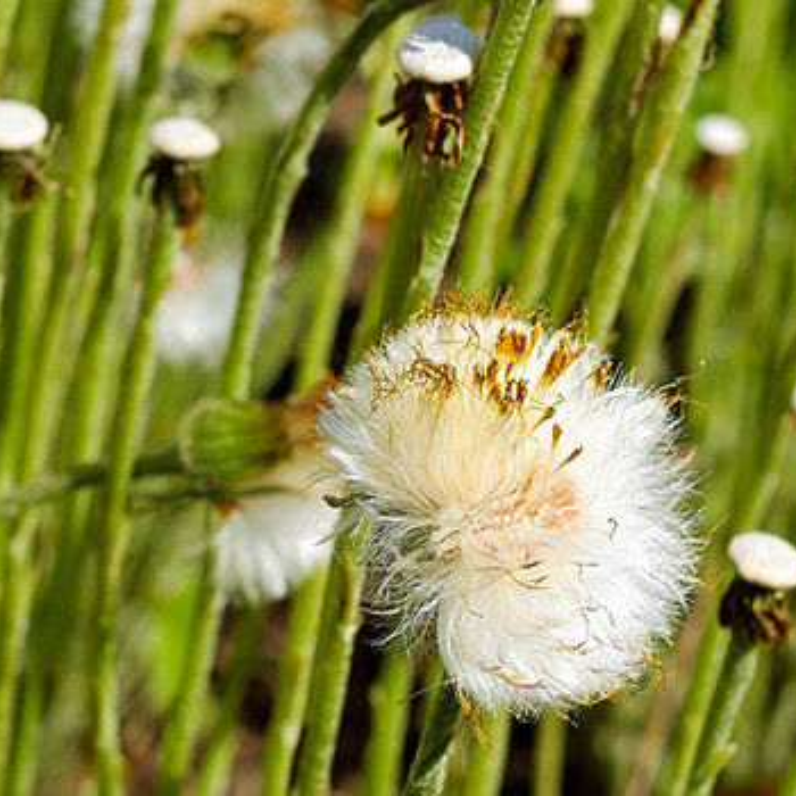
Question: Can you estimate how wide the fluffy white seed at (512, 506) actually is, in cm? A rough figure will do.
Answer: My estimate is 3 centimetres.

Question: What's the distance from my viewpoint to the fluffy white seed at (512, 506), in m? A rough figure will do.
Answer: Somewhere near 0.24 metres.

